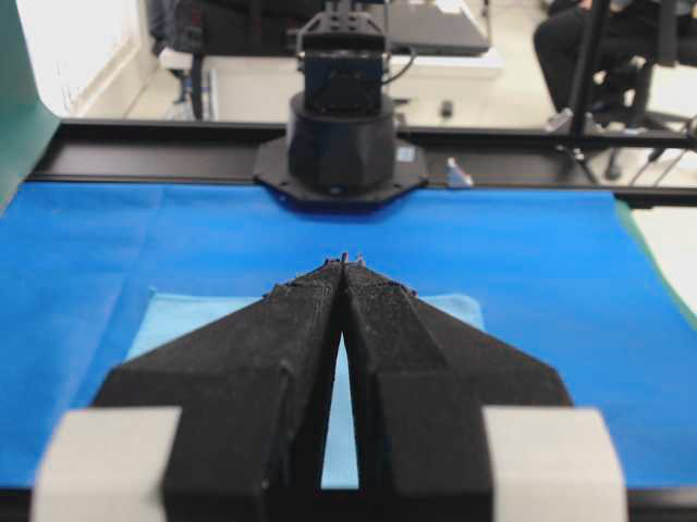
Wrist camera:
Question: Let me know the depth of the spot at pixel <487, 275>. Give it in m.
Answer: 0.678 m

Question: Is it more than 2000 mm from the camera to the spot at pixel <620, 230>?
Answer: nope

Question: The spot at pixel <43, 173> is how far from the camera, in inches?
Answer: 33.5 in

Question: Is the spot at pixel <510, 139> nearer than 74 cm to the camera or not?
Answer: nope

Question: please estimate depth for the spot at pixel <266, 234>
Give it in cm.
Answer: 73.9 cm

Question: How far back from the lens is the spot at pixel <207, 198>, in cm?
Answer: 80.6 cm

